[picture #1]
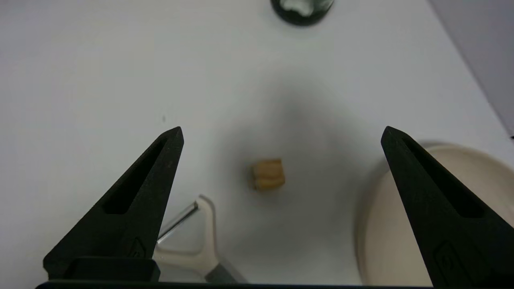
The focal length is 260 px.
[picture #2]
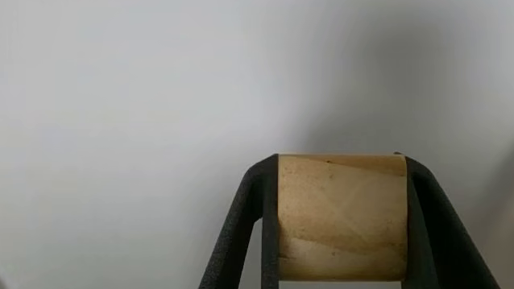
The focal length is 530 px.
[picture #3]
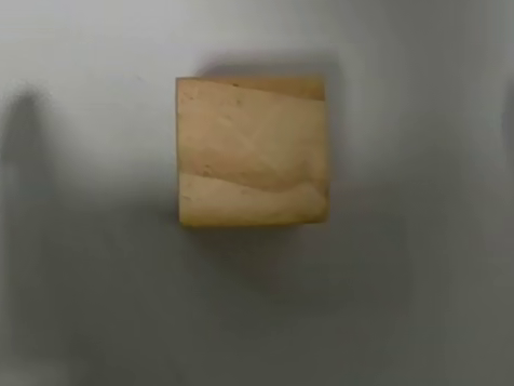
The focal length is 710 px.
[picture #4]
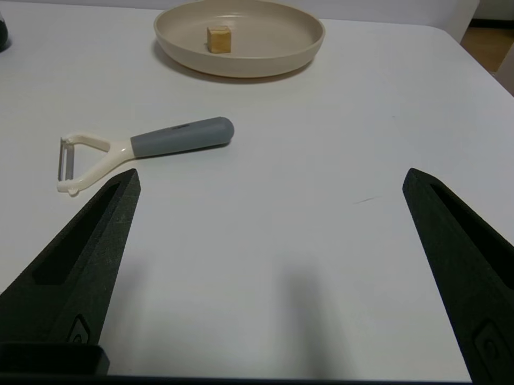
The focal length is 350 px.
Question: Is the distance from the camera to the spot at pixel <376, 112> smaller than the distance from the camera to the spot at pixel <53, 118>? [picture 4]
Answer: no

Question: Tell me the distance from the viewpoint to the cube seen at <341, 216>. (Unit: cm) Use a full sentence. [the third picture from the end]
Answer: The depth of the cube seen at <341, 216> is 11.6cm.

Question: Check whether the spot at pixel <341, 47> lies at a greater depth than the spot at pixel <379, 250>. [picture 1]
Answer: yes

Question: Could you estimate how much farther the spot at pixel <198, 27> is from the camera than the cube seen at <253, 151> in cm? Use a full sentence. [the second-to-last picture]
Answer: The additional distance from the camera to the spot at pixel <198, 27>, beyond the cube seen at <253, 151>, is 2.9cm.

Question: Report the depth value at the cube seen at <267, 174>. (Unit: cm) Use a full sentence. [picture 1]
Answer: The cube seen at <267, 174> appears at a camera distance of 25.6cm.

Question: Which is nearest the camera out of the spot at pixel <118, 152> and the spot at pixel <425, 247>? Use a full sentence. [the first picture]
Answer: Of the spot at pixel <118, 152> and the spot at pixel <425, 247>, the one in front from the camera's view is the spot at pixel <425, 247>.

